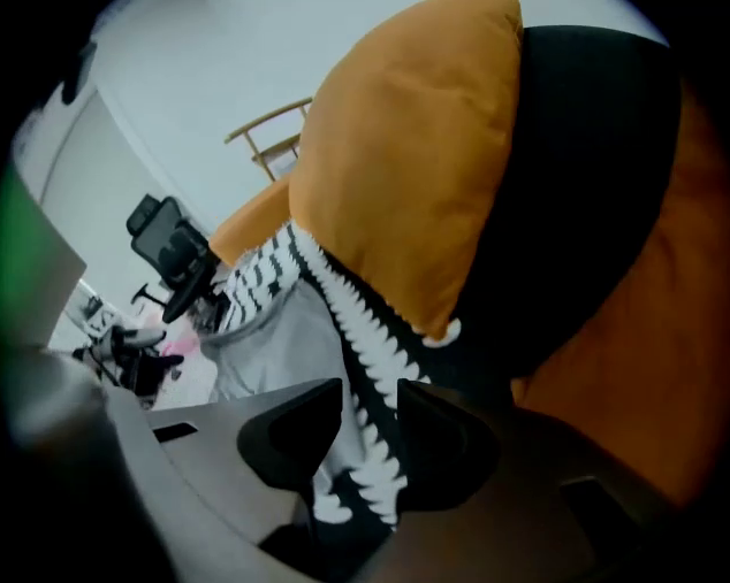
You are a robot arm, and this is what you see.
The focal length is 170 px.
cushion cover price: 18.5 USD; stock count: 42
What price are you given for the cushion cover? The cushion cover's price is 18.5 USD.
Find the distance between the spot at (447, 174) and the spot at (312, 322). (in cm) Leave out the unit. 20
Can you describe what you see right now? I see my gripper in front of an orange cushion and a black-and-white patterned fabric, with a grey cloth beside them and a black office chair in the background of a room with pale walls.
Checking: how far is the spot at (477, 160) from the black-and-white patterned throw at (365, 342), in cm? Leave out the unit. 19
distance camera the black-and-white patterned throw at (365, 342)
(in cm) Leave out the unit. 18
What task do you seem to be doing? I seem to be handling or tidying the cushions and fabric, though one picture isn't enough to be sure.
